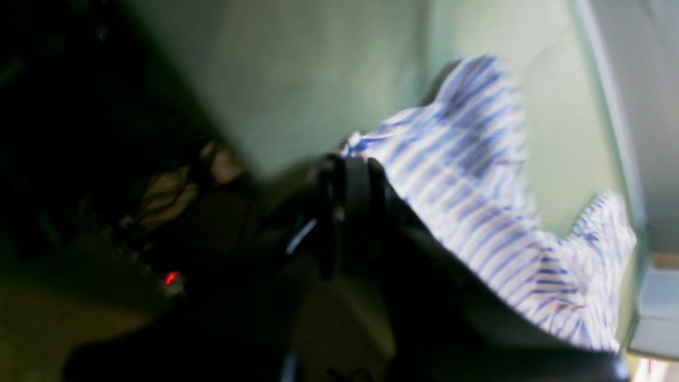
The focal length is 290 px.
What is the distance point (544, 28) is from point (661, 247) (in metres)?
0.684

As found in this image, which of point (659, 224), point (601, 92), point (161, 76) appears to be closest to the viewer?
point (161, 76)

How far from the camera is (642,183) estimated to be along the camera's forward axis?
673 mm

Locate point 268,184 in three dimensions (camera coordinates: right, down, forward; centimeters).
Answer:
(-5.5, -0.7, 20.7)

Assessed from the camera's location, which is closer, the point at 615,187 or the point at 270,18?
the point at 270,18

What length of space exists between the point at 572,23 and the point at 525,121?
283 millimetres

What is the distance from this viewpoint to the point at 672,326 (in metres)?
0.641

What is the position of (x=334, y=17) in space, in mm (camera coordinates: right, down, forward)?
(-9, -152, 246)

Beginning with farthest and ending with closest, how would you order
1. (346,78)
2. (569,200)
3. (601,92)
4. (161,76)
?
1. (601,92)
2. (569,200)
3. (346,78)
4. (161,76)

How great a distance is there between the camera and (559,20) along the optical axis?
1.575 ft

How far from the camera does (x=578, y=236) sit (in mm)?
461

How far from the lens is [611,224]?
1.765 feet

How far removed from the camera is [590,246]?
1.541 feet

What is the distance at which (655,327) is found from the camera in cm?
65.6

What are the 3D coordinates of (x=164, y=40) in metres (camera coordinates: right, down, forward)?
(-0.113, -0.096, 0.179)

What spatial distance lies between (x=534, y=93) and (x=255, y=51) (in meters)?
0.400

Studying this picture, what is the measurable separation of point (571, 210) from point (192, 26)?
554 millimetres

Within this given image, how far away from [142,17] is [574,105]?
23.92 inches

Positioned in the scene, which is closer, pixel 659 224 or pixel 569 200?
pixel 569 200

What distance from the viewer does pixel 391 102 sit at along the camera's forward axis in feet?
0.876

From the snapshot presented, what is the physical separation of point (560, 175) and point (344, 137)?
39.2 centimetres

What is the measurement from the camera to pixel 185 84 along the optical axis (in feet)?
0.603
